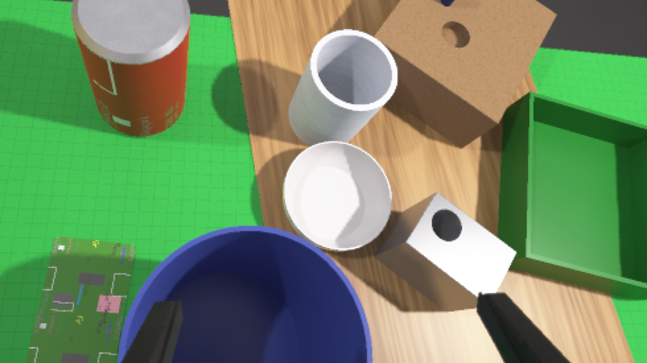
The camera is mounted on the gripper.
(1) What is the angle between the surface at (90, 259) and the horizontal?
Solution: roughly 0°
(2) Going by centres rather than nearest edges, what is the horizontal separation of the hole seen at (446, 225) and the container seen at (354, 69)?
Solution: roughly 12.0 centimeters
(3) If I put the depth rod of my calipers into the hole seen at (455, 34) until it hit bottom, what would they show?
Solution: roughly 1.0 centimeters
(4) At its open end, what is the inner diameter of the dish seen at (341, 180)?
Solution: roughly 7.9 centimeters
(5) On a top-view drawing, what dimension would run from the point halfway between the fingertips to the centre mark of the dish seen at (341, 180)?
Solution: roughly 12.0 centimeters
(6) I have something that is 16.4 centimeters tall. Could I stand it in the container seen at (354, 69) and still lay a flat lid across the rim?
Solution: nope
